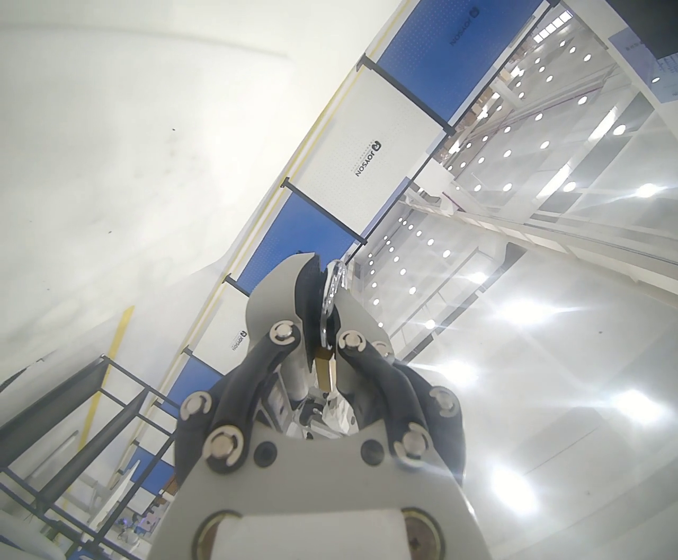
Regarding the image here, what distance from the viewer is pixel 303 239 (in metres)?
3.204

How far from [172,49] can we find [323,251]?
10.062 ft

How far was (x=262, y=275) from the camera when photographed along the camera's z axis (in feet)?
11.430

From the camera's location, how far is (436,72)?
7.658ft

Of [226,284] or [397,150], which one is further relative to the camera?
[226,284]

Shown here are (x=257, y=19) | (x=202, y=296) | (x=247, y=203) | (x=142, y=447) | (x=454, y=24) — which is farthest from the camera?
(x=142, y=447)

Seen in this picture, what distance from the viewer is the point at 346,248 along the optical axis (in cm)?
312.8

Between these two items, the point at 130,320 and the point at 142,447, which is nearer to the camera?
the point at 130,320

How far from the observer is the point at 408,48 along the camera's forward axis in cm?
230.8

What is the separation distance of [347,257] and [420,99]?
181.7 centimetres

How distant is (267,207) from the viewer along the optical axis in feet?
10.309

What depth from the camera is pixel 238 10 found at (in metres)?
0.160

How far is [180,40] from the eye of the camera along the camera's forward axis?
142mm

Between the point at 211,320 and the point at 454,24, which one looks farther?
the point at 211,320

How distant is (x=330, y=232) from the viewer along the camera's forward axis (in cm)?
310.1

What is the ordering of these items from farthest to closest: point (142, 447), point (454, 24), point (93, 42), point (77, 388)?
1. point (142, 447)
2. point (454, 24)
3. point (77, 388)
4. point (93, 42)

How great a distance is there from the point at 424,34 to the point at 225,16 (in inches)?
123.99

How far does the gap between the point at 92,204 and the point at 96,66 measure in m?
0.094

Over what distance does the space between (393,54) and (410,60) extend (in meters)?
0.177

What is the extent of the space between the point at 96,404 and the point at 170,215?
9.955 feet

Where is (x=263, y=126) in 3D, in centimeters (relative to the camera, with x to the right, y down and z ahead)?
(-8.0, -18.9, 30.5)

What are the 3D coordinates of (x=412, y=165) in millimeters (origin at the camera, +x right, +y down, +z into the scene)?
(889, -1221, 2672)

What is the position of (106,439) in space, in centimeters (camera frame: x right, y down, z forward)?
(-146.1, 104.4, 154.4)
